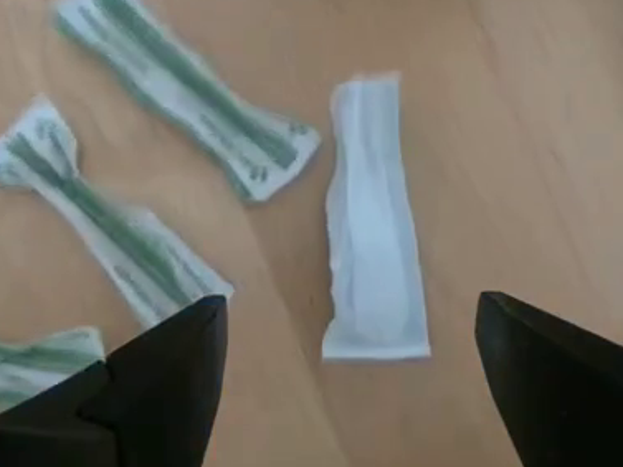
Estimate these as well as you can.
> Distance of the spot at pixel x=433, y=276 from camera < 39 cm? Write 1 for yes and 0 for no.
1
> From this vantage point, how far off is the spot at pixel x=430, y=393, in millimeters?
It's 167 mm away.
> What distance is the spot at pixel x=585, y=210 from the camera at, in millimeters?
175 mm or so.
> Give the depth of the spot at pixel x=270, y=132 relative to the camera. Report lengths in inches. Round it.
I'd say 6 in.
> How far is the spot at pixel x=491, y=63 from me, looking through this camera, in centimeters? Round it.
Somewhere near 17 cm.
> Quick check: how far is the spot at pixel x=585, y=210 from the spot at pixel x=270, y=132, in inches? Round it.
4 in or so.
